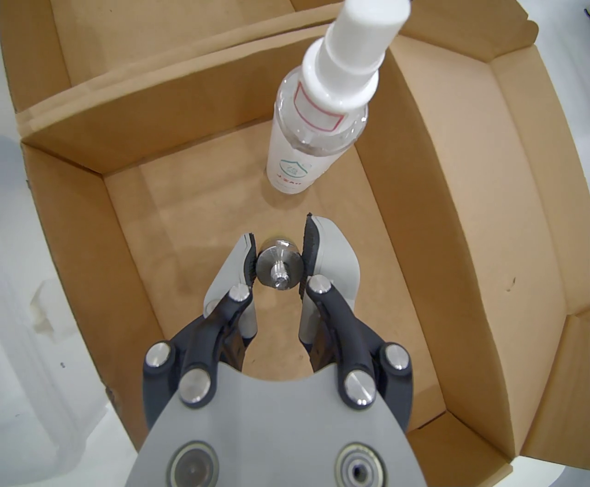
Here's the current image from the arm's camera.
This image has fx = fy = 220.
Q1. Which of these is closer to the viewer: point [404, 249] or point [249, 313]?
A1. Point [249, 313]

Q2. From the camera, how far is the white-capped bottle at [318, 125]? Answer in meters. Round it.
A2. 0.08 m

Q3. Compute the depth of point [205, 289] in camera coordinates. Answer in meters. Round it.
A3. 0.17 m

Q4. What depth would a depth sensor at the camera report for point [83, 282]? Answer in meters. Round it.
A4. 0.11 m

